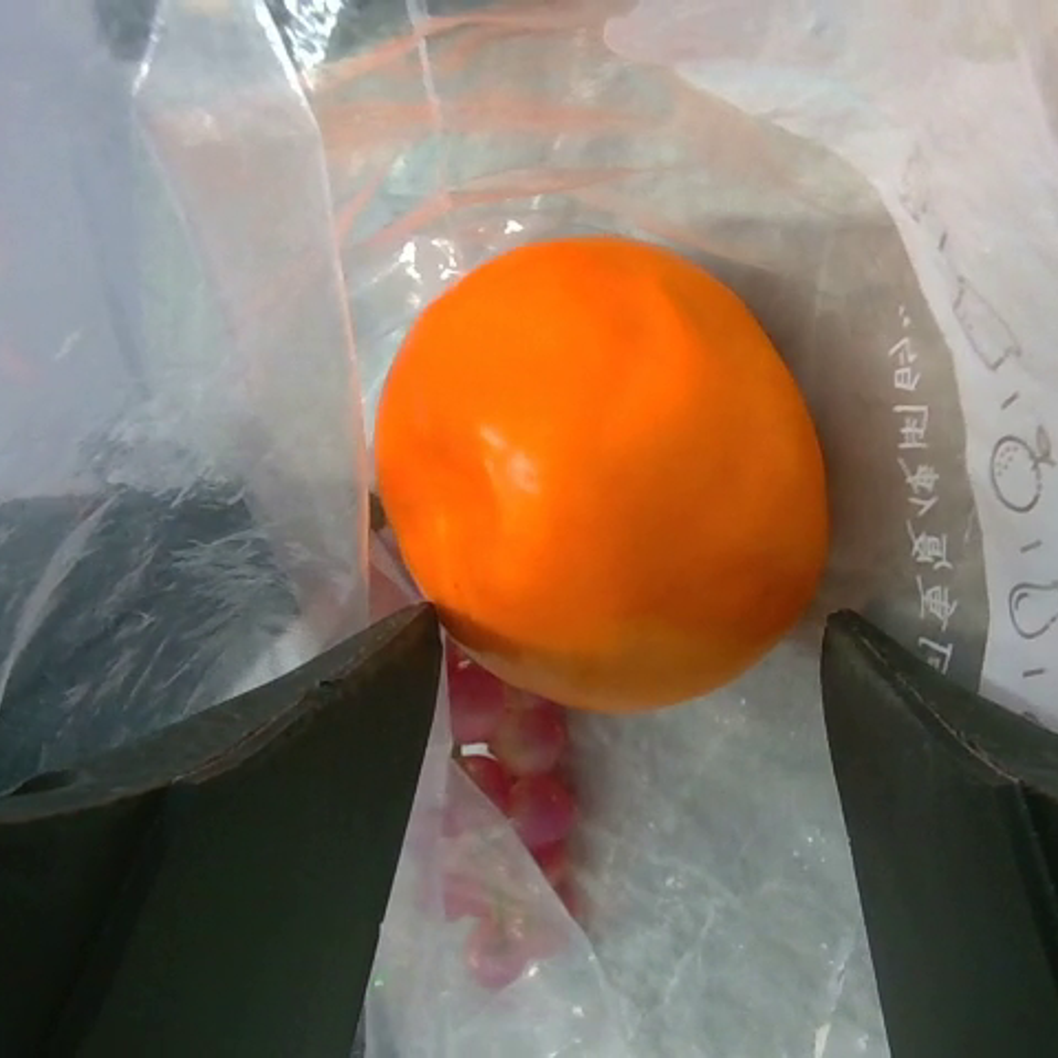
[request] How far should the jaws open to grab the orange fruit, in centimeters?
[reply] Edge to edge, the orange fruit spans 7.0 cm.
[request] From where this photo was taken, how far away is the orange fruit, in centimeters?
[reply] Relative to the camera, the orange fruit sits at a depth of 11.9 cm.
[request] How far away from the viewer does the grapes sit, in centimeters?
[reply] The grapes has a depth from the camera of 22.2 cm.
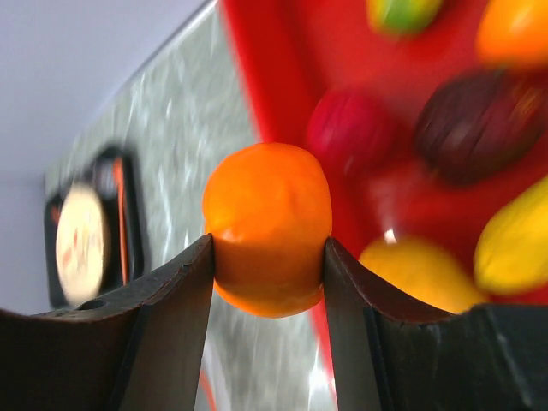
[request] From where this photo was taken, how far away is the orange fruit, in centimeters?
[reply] Relative to the camera, the orange fruit sits at a depth of 13.3 cm.
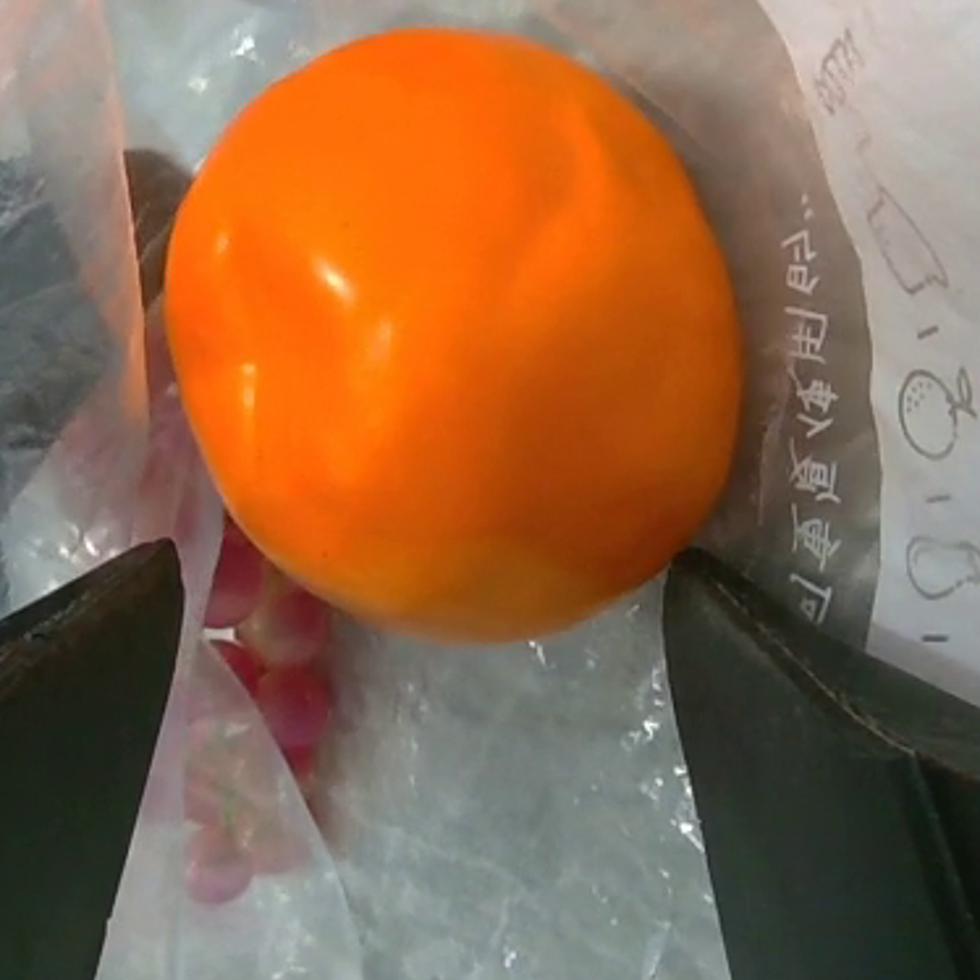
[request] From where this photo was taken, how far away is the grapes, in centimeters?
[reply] Relative to the camera, the grapes sits at a depth of 22.1 cm.
